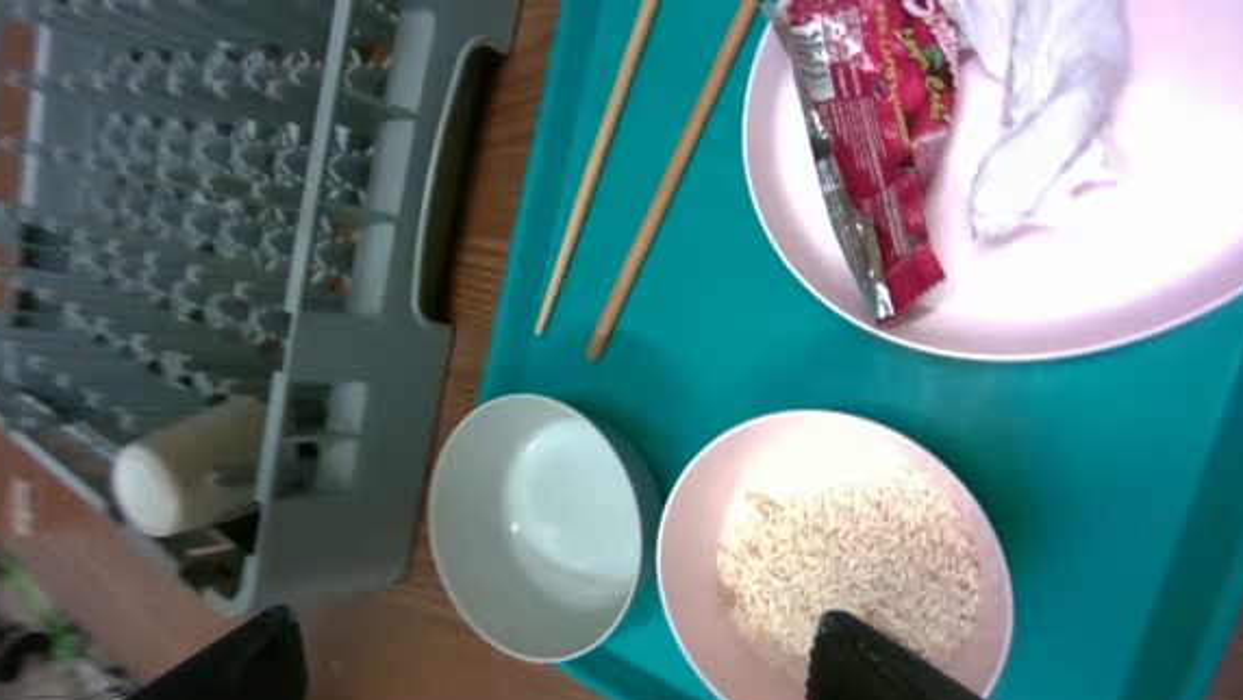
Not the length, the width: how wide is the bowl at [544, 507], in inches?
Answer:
4.4 inches
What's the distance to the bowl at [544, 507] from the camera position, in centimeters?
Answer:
36.5 centimeters
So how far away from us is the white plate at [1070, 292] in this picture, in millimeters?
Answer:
238 millimeters
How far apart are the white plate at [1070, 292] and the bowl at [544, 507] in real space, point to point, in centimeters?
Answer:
24.0 centimeters
